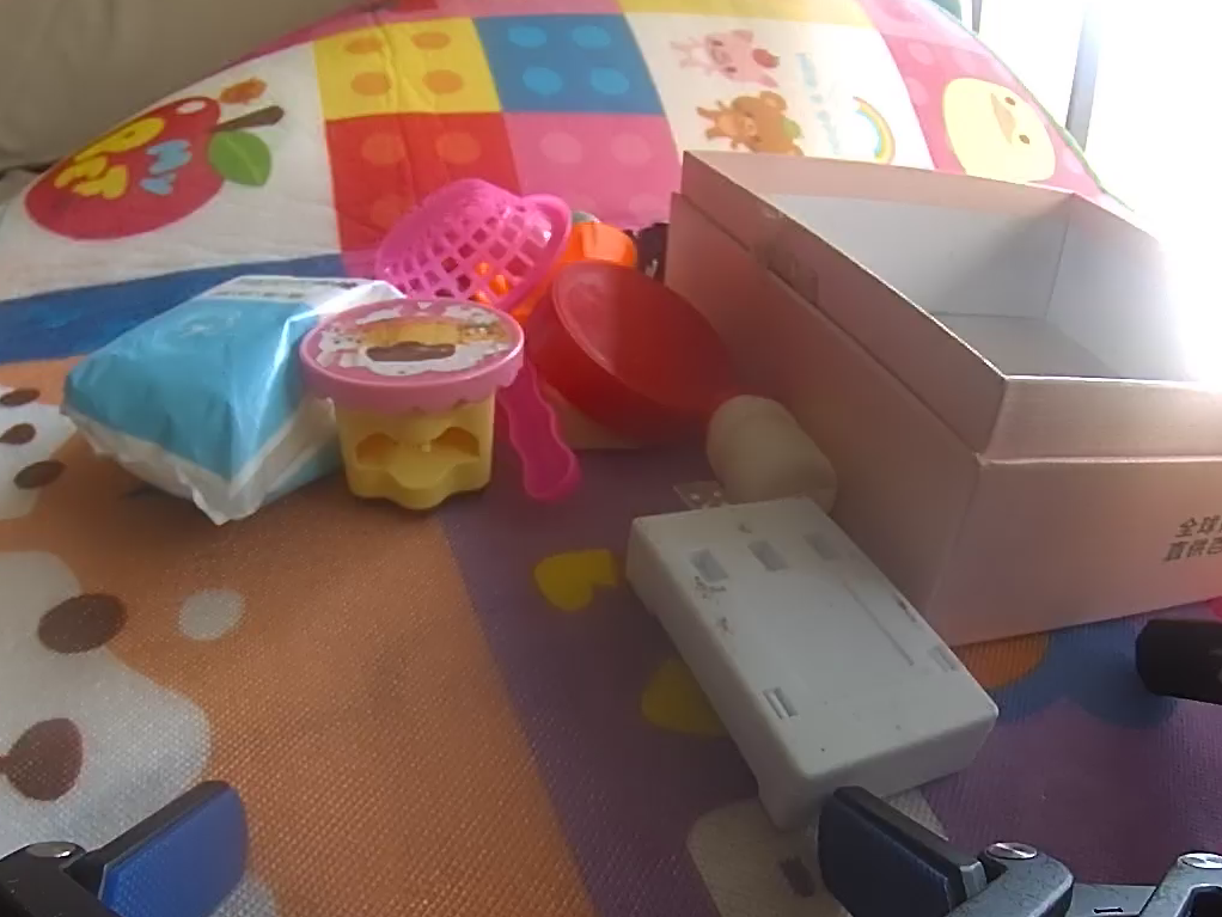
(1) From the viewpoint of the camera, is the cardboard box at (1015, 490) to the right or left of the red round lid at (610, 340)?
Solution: Right.
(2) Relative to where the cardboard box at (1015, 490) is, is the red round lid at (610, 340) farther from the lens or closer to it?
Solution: Farther.
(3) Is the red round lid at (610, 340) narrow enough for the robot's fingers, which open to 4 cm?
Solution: No.
